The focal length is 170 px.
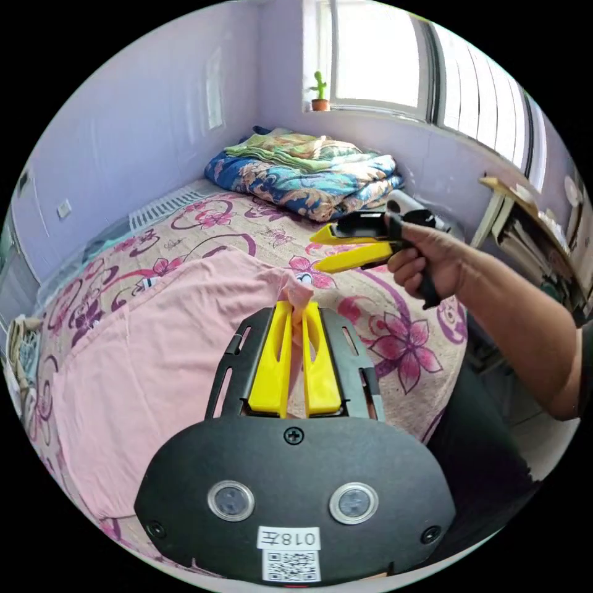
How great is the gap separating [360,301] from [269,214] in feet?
1.644

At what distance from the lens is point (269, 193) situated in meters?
0.658

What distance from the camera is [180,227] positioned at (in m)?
0.591

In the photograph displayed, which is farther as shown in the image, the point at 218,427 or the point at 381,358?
the point at 381,358

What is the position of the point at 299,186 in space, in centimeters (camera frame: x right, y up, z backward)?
(0.4, 43.8, -57.9)

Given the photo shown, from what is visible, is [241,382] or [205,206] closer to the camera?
[241,382]

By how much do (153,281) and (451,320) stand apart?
0.797 m

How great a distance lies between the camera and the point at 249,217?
0.621m

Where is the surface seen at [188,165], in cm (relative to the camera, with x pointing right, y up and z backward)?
(-94.2, 116.3, -102.8)

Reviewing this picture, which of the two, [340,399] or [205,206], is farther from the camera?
[205,206]

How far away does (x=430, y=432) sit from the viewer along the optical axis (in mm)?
197

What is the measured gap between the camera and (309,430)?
4.8 centimetres

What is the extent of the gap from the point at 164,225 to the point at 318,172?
741 mm

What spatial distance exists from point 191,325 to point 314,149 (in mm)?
929

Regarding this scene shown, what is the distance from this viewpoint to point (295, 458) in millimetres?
40

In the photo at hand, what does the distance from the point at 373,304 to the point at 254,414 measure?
1.148 ft

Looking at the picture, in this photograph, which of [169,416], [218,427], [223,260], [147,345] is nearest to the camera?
[218,427]

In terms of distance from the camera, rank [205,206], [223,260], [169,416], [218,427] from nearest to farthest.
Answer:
1. [218,427]
2. [169,416]
3. [223,260]
4. [205,206]

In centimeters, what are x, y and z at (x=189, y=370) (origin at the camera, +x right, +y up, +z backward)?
(-18.6, -11.7, -25.0)

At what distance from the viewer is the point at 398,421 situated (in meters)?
0.211

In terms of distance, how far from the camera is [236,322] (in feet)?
1.034

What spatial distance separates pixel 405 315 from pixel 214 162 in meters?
1.499

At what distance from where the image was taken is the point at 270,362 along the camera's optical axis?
0.080 meters
